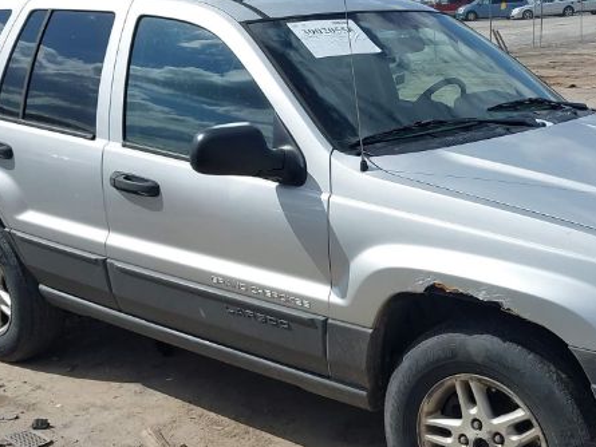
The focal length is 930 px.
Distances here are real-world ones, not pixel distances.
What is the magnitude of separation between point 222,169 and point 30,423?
1910 millimetres

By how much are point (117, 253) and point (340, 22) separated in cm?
139

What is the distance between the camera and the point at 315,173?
336 cm

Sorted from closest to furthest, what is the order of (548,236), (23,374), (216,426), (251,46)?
1. (548,236)
2. (251,46)
3. (216,426)
4. (23,374)

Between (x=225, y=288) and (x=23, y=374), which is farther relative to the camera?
(x=23, y=374)

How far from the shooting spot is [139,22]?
4.13 meters

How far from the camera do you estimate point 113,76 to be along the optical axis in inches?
164

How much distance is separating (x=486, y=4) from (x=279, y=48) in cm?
4481

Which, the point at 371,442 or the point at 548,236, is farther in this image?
the point at 371,442

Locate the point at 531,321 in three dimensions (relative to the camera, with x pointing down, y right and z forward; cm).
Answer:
(31, 73, 286)

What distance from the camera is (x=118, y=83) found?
4.14 meters

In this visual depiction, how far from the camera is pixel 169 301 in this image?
399 cm

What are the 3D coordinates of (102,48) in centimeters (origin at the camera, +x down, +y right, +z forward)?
(-78, -86, 427)

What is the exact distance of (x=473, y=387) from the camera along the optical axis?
119 inches

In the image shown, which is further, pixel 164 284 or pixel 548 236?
pixel 164 284

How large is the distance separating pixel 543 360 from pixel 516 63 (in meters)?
2.14

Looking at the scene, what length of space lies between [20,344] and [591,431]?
3.24 metres

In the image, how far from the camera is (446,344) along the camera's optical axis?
3.03 m

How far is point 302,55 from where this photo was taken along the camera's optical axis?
3680 millimetres

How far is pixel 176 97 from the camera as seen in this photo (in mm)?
3923

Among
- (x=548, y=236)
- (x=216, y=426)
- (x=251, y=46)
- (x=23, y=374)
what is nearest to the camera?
(x=548, y=236)

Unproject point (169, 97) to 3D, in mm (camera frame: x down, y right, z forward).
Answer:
(-525, -528, 3952)

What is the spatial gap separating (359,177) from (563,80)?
17.7 meters
